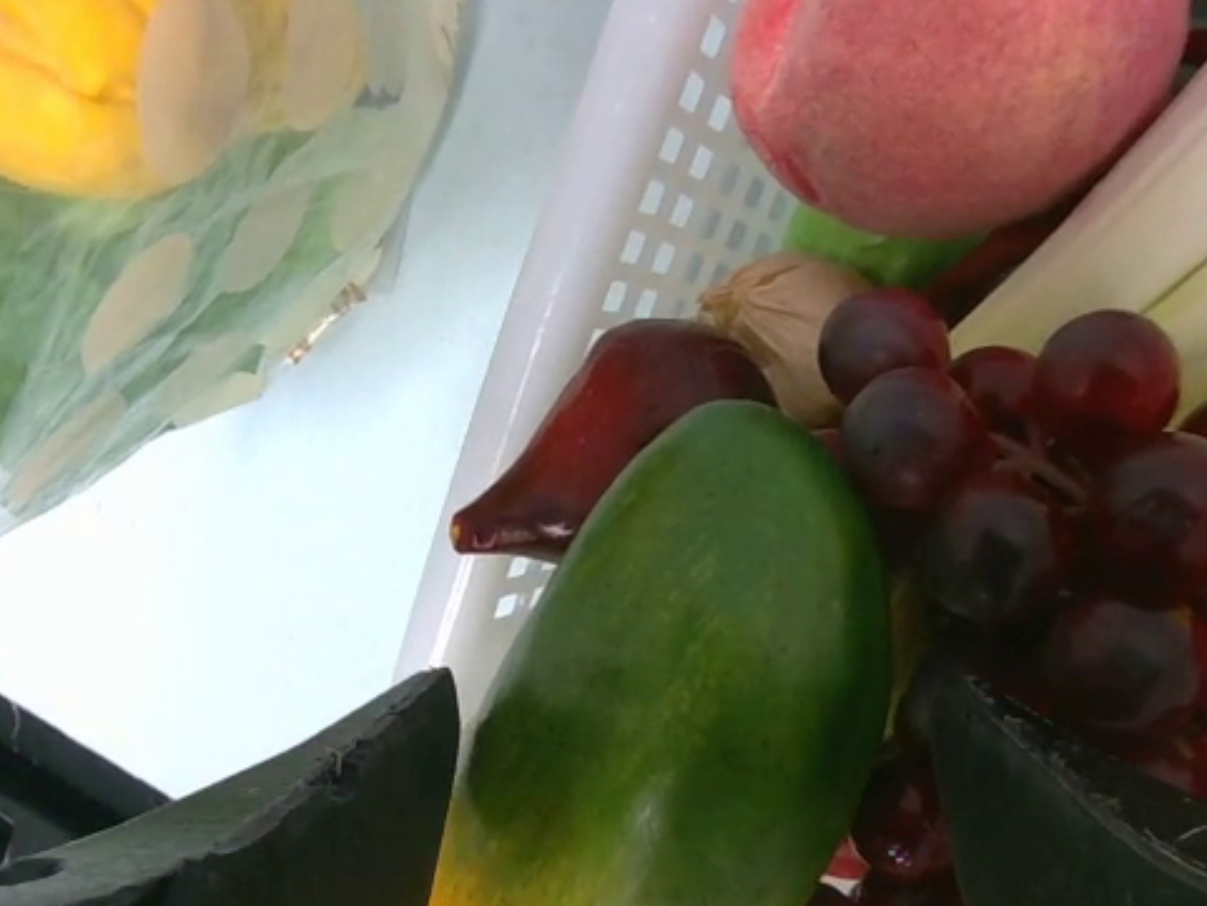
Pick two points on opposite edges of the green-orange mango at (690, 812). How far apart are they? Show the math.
Physical size ≈ 5.7 cm
Edge pixels: (488, 697), (817, 885)
Size in the image = sqrt((817 - 488)^2 + (885 - 697)^2) = 379 px
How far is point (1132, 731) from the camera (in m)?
0.13
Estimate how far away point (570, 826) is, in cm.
13.6
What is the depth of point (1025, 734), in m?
0.11
